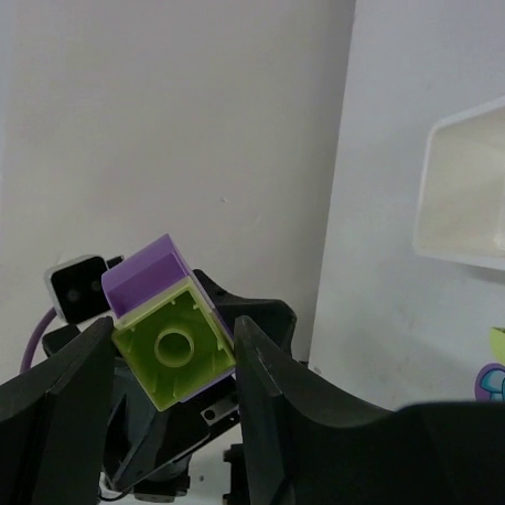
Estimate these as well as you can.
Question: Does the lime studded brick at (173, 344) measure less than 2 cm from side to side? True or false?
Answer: False

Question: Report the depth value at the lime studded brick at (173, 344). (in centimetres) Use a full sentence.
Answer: The camera is separated from the lime studded brick at (173, 344) by 15.0 cm.

